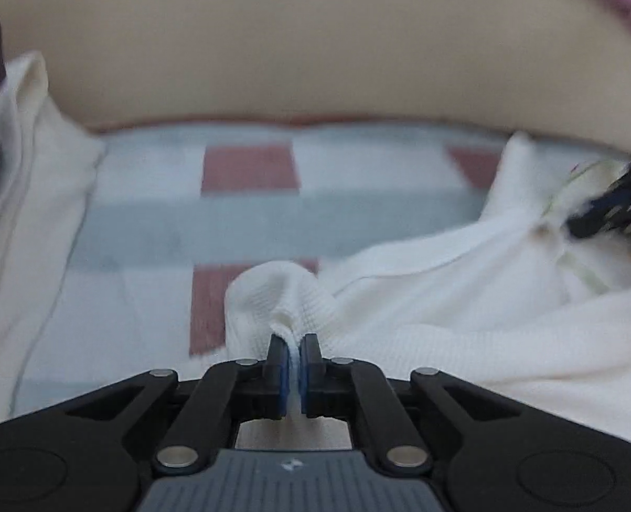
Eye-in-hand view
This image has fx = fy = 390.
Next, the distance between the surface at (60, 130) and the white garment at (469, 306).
303 millimetres
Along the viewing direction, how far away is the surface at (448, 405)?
77 millimetres
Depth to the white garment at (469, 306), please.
195 millimetres
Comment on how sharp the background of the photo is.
Soft and slightly blurry
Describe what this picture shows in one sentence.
A black robotic gripper pinches a piece of white fabric above a checked cloth in white, grey-blue and dull red, with more white fabric to the left and a beige surface behind.
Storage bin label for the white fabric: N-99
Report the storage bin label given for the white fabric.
The storage bin label for the white fabric is N-99.
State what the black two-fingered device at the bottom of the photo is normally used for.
Gripping and picking up objects
